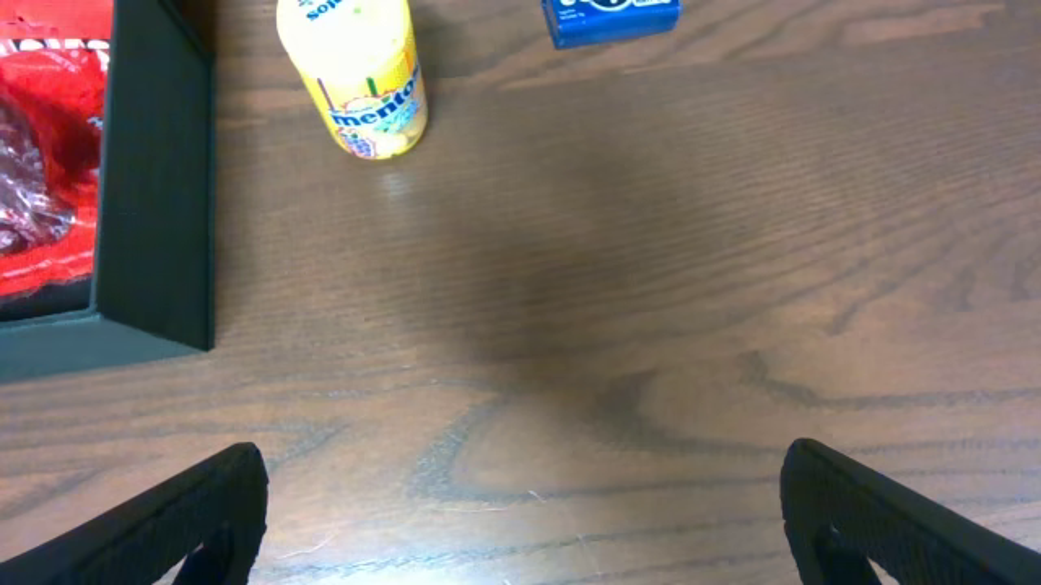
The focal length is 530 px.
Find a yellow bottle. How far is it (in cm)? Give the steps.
Pixel: (348, 38)
Endpoints: (306, 84), (418, 63)
Apparent size = sqrt((418 - 306)^2 + (84 - 63)^2) = 114 px
Actual size ≈ 5.1 cm
Depth = focal length * actual size / apparent size = 530 * 5.1 / 114 = 23.7 cm
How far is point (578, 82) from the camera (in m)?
0.319
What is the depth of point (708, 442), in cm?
26.1
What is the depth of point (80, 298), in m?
0.262
